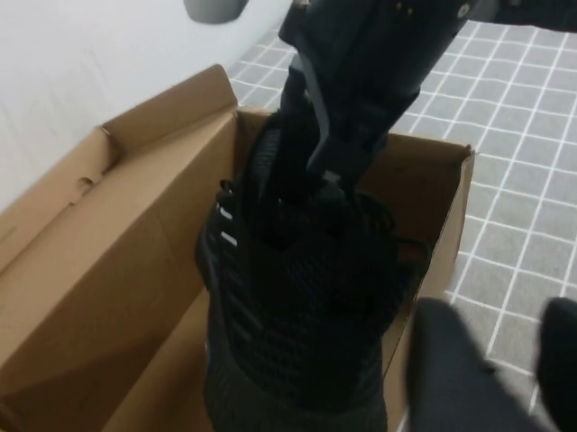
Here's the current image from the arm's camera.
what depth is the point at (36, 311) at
0.373 m

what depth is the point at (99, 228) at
0.446 m

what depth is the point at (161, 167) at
0.480 m

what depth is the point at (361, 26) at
0.222 m

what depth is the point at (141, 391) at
0.450 m

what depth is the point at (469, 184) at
0.439 m

